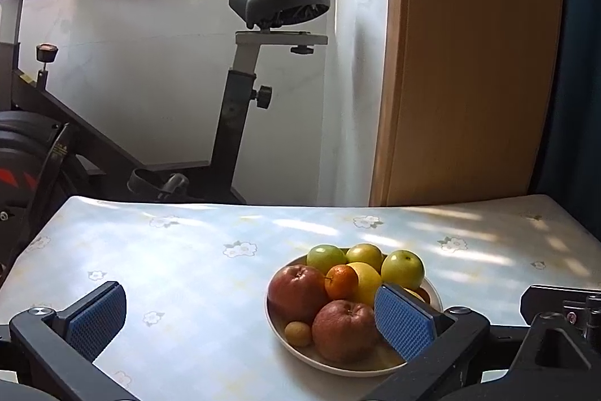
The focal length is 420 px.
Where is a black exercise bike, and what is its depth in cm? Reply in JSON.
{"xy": [19, 168], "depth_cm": 92.7}
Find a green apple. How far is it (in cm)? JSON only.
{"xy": [402, 267], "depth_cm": 40.8}
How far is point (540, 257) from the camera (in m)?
0.495
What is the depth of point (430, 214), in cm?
61.3
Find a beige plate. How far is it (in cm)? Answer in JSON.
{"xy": [383, 362], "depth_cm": 37.3}
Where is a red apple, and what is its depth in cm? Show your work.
Location: (295, 288)
Edge pixels: (268, 294), (326, 294)
Span in the image = 326 - 268 = 58 px
Physical span ≈ 5.9 cm
Depth = focal length × physical span / span in the image = 420 × 5.9 / 58 = 42.7 cm
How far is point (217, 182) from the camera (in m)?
0.985
